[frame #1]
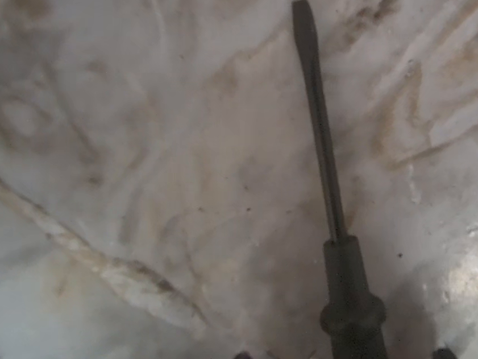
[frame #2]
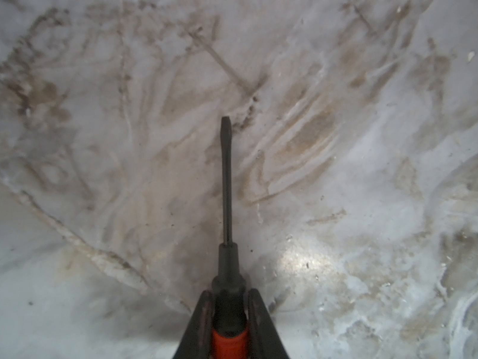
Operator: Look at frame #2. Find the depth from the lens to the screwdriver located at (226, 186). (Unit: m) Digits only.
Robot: 0.08
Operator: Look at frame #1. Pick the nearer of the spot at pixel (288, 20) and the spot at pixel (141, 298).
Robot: spot at pixel (288, 20)
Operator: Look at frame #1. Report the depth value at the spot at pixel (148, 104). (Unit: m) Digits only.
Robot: 0.09
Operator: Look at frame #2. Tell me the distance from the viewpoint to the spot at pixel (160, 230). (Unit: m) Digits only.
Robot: 0.09
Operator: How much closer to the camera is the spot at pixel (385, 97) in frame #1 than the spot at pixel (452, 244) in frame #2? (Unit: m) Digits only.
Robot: 0.02
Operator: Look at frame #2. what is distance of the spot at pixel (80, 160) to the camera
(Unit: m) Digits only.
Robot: 0.08
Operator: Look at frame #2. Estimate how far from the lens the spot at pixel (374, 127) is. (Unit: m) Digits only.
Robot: 0.09
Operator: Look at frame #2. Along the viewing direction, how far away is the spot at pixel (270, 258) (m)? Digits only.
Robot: 0.09
